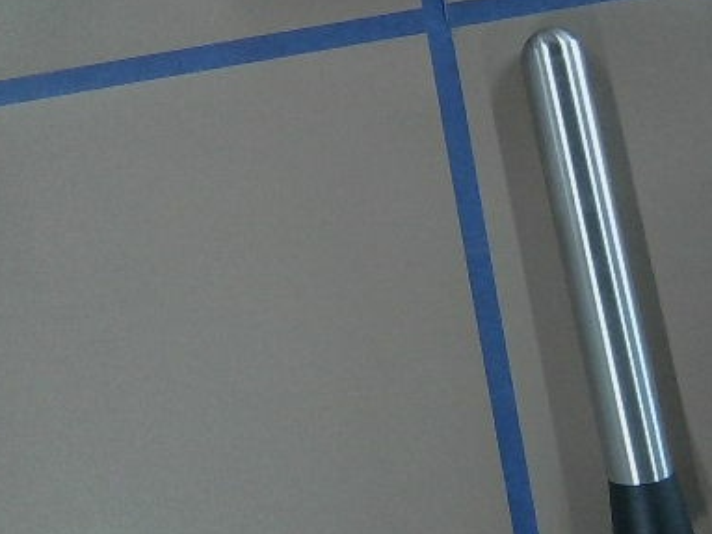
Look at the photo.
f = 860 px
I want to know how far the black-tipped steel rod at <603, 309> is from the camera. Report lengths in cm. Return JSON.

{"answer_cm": 32.4}

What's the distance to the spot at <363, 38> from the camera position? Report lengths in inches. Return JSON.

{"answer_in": 13.3}

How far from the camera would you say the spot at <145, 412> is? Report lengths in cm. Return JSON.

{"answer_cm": 35.0}

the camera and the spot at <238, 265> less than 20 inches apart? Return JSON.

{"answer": true}

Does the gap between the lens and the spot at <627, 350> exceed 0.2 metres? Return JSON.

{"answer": true}

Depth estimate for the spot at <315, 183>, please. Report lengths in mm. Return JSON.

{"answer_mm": 341}

